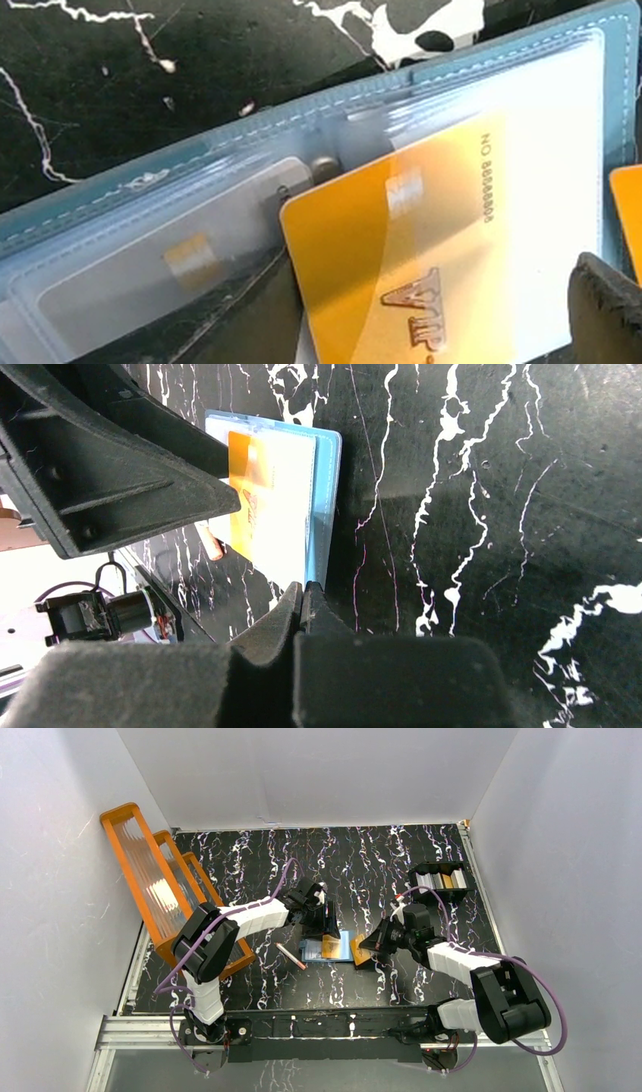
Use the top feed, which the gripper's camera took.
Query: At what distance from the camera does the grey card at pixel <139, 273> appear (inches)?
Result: 5.5 inches
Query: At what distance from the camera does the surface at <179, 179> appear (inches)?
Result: 5.5 inches
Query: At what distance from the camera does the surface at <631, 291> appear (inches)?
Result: 4.2 inches
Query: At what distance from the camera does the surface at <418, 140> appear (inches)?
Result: 5.6 inches
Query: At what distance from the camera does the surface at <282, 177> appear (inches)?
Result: 5.6 inches
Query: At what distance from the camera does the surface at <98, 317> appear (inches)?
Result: 5.6 inches
